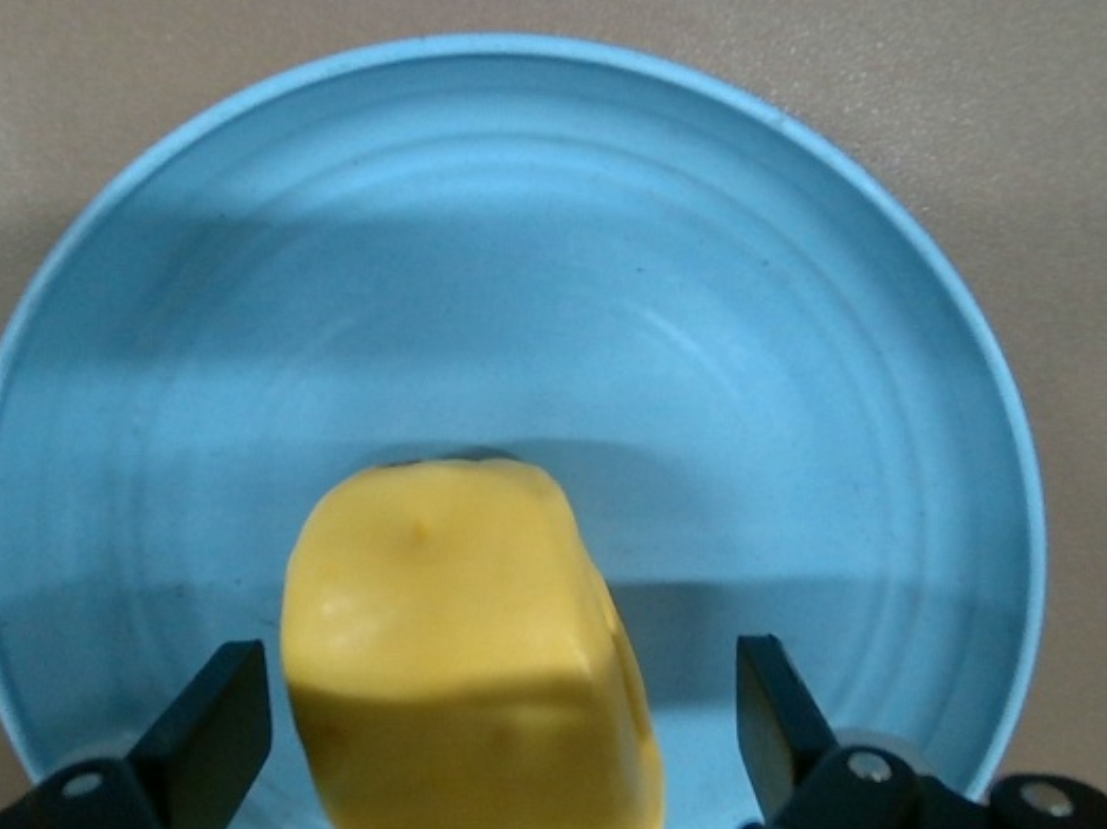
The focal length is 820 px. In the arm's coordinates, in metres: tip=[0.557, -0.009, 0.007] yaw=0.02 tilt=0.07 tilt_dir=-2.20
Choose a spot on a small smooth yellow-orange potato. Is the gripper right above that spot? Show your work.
Small smooth yellow-orange potato: pixel (470, 665)
Spot straight below the gripper: (503, 660)
Gap right in the picture ~ -0.001 m
Gap up in the picture ~ 0.020 m
Picture right, in the arm's axes = (cos(yaw), sin(yaw)) = (cos(0.02), sin(0.02)) = (1.000, 0.020)
Picture up, in the arm's axes = (-sin(yaw), cos(yaw)) = (-0.020, 1.000)
Move = gap right * picture right + gap up * picture up = -0.001 * (1.000, 0.020) + 0.020 * (-0.020, 1.000) = (-0.001, 0.020) m
Target = tip + move = (0.557, -0.009) + (-0.001, 0.020) = (0.556, 0.011) m
Distance to move = sqrt((-0.001)**2 + 0.020**2) = 0.02002 m
Lined up (within 0.02 m)? 0.02002 >= 0.02, so no
